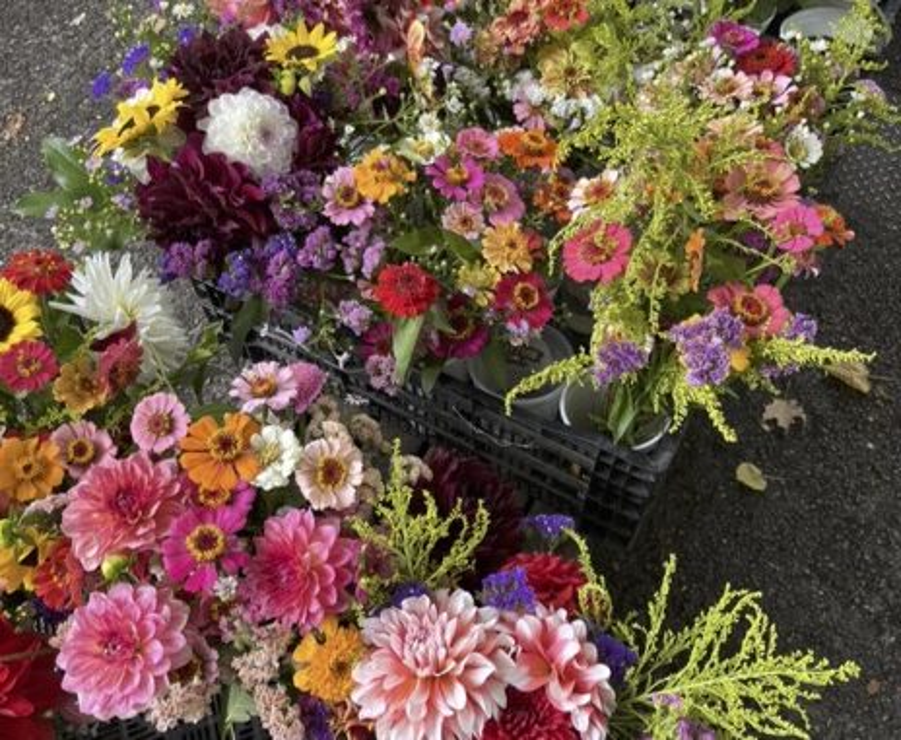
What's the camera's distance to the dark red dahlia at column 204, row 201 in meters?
From the viewpoint of this photo, the dark red dahlia at column 204, row 201 is 1.41 meters away.

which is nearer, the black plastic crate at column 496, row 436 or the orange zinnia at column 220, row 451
Between the black plastic crate at column 496, row 436 and the orange zinnia at column 220, row 451, the one that comes first in depth is the orange zinnia.

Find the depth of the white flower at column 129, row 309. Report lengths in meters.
In this image, the depth of the white flower at column 129, row 309 is roughly 1.36 meters.

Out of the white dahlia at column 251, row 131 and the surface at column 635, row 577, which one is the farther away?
Of the white dahlia at column 251, row 131 and the surface at column 635, row 577, the one sitting further away is the surface at column 635, row 577.

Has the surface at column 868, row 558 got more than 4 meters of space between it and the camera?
no

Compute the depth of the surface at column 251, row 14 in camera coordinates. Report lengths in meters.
The surface at column 251, row 14 is at a depth of 1.60 meters.

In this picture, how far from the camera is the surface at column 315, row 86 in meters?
The distance from the camera to the surface at column 315, row 86 comes out to 1.54 meters.

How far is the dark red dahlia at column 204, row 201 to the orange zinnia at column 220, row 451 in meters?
The actual distance between the dark red dahlia at column 204, row 201 and the orange zinnia at column 220, row 451 is close to 0.31 meters.

